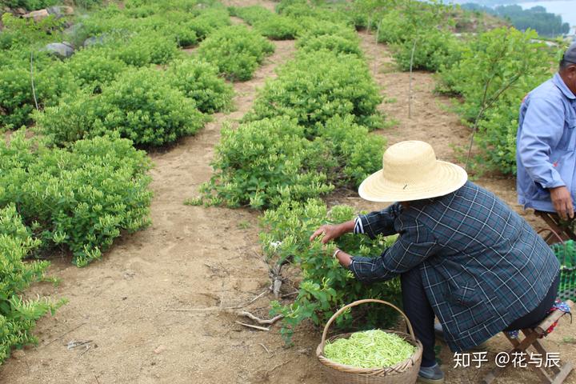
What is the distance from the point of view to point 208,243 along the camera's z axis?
4.69 meters

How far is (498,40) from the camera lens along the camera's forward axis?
5641 mm

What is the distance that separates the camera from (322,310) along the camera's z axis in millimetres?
3377

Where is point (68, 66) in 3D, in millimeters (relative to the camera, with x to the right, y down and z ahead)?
(-3630, -2083, 9336)

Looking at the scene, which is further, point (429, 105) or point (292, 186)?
point (429, 105)

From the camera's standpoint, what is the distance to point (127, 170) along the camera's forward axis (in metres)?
4.99

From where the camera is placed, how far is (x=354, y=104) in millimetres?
7543

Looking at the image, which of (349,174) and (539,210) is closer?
(539,210)

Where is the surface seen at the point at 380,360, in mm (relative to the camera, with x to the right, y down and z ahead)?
(441, 804, 2697)

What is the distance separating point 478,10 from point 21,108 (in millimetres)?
22184

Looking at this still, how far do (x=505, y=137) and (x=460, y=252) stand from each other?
3515 mm

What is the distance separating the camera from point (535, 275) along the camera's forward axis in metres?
2.81

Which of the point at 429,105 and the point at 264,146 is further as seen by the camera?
the point at 429,105

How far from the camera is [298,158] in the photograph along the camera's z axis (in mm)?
5402

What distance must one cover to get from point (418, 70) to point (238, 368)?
369 inches

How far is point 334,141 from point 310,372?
128 inches

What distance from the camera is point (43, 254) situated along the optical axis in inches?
176

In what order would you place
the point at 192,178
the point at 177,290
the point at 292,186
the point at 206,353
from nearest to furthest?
the point at 206,353 → the point at 177,290 → the point at 292,186 → the point at 192,178

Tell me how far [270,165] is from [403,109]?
409cm

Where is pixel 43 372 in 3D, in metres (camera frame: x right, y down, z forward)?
(-1.39, 1.03, 3.22)

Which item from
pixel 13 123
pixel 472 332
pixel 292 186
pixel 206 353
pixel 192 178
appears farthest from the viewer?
pixel 13 123

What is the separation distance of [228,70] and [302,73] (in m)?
2.93

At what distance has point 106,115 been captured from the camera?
22.4 ft
